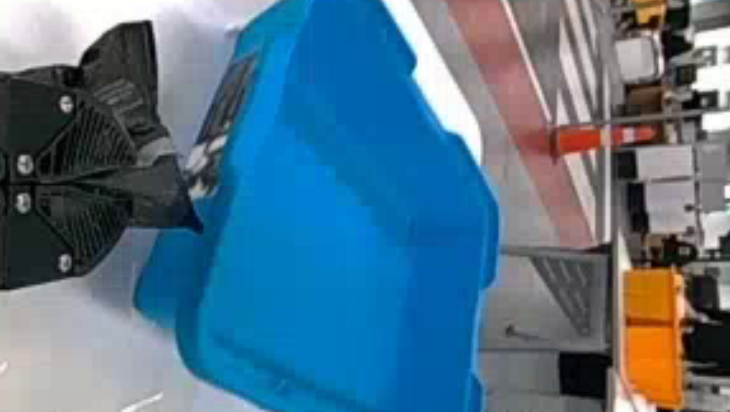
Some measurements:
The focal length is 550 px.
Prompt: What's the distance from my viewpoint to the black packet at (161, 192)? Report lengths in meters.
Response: 0.160

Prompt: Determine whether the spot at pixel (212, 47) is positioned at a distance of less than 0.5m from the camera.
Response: yes

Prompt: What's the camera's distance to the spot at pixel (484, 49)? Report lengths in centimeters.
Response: 335.3

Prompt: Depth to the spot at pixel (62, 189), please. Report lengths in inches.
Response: 5.2

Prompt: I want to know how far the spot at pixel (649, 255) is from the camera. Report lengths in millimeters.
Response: 8422

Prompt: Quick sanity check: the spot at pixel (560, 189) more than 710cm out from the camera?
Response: no

